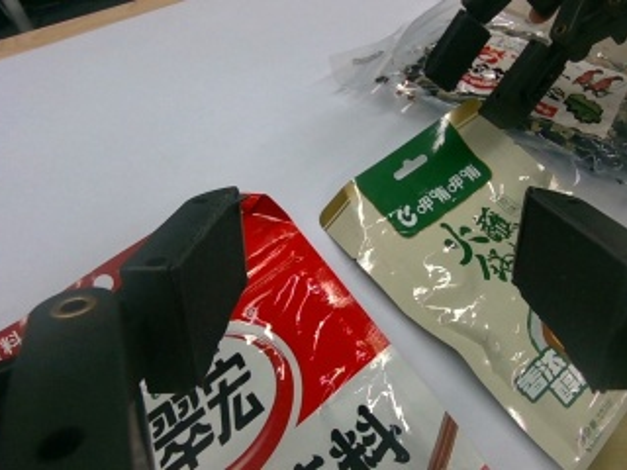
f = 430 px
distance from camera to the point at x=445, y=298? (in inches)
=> 8.1 in
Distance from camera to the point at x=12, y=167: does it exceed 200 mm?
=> yep
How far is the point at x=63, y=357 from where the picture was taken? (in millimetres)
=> 66 mm
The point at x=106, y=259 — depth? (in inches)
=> 9.2 in
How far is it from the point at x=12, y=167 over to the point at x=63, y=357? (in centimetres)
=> 26.6 cm
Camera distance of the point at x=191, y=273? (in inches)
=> 3.2 in
